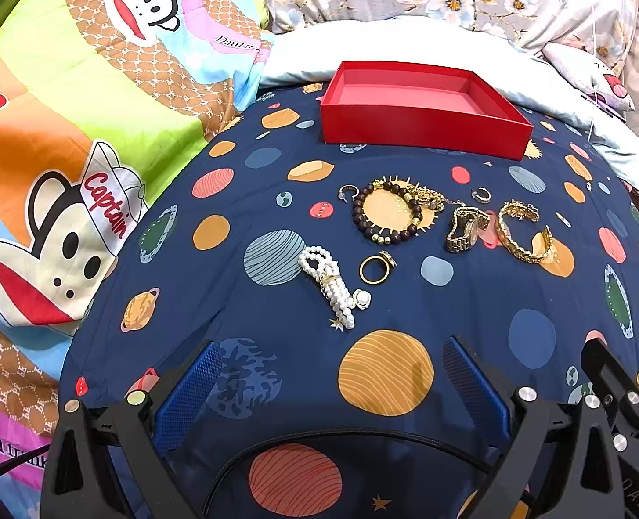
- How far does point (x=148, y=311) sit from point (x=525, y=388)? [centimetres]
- About 23.4 cm.
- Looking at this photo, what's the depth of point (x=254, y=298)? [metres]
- About 0.178 m.
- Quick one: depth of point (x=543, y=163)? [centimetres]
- About 23.9 cm.
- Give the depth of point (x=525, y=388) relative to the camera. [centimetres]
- About 6.1 cm.
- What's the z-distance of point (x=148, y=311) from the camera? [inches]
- About 7.1 in.
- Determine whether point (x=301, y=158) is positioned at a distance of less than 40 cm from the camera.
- Yes.
